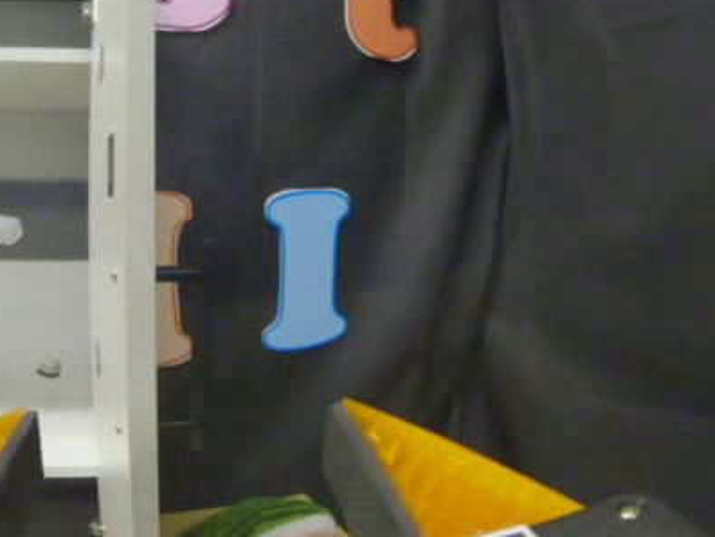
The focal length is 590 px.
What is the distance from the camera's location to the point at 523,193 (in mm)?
1142

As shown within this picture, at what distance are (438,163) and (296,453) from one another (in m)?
0.664

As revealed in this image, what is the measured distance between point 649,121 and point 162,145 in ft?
2.753

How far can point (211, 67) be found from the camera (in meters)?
0.834

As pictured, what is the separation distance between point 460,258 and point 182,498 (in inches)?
28.84

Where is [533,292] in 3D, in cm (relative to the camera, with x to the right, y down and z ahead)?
(35.5, 6.4, 112.2)

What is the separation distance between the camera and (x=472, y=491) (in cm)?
11.9

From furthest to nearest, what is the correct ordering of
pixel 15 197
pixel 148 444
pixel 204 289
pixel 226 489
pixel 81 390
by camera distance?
pixel 226 489 > pixel 204 289 > pixel 81 390 > pixel 15 197 > pixel 148 444

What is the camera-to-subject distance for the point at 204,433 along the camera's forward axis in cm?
94.7

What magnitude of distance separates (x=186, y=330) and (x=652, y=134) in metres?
0.880

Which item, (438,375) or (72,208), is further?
(438,375)

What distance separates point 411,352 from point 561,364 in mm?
297

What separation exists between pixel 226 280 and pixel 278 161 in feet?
0.772

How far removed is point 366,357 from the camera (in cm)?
107.4

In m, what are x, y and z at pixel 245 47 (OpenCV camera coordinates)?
(-0.169, -0.404, 0.860)

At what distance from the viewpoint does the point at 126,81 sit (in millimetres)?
238

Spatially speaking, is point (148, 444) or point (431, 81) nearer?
point (148, 444)

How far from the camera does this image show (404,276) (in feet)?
3.528

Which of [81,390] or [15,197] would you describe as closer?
[15,197]

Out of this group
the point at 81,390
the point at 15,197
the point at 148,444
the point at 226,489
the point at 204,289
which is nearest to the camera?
the point at 148,444

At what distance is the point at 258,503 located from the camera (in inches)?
31.90

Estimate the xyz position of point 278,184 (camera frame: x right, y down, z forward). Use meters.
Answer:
(-0.128, -0.154, 0.926)

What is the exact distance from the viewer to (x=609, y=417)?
0.971 metres
